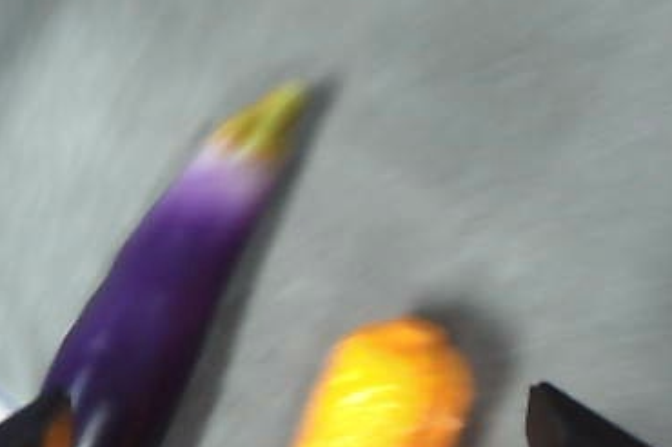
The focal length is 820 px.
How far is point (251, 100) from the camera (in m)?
0.343
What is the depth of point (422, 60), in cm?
30.7
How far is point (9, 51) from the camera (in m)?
0.429
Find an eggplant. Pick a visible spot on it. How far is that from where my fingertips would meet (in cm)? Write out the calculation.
Where the fingertips would meet: at (306, 412), depth ~ 12.3 cm
Eggplant: at (126, 358), depth ~ 30.9 cm
Forward = object depth - fingertip depth = 30.9 - 12.3 = 18.6 cm
Right of the fingertips ~ -6.6 cm
Down from the fingertips ~ 2.4 cm
Distance = sqrt(forward**2 + right**2 + down**2) = sqrt(18.6**2 + (-6.6)**2 + 2.4**2) = 19.9 cm
